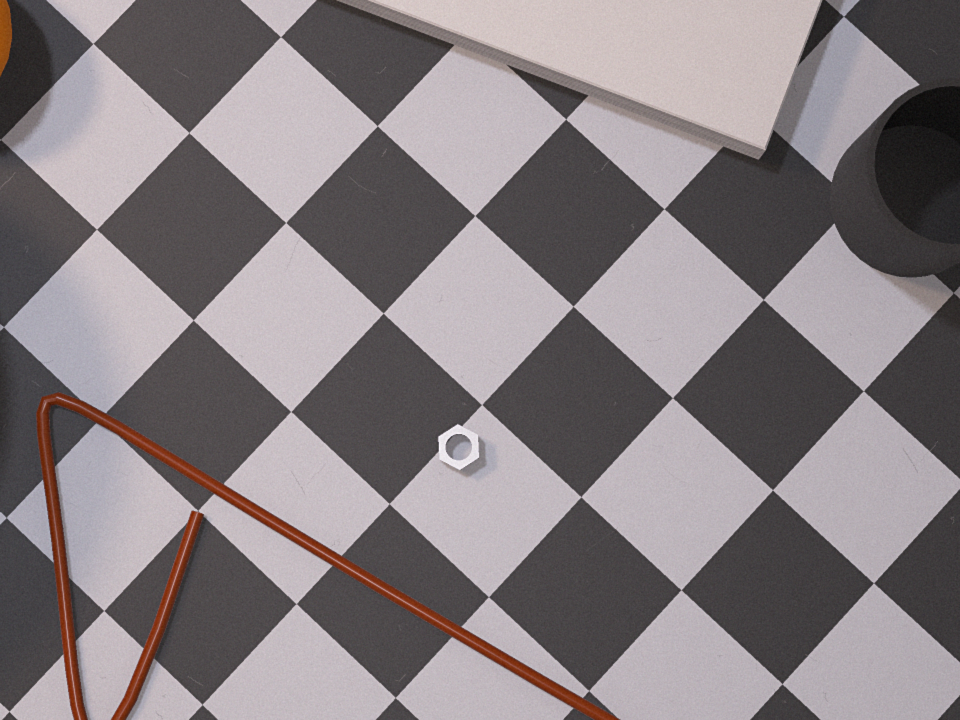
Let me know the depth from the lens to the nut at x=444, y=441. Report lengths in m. 0.758 m.
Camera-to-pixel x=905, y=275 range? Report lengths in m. 0.767 m.
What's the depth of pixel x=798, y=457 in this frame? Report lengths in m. 0.766 m.
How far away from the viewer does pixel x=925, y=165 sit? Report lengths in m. 0.771 m.
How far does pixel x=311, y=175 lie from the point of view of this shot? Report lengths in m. 0.776 m.
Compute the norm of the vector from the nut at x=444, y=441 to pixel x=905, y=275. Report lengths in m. 0.201 m.
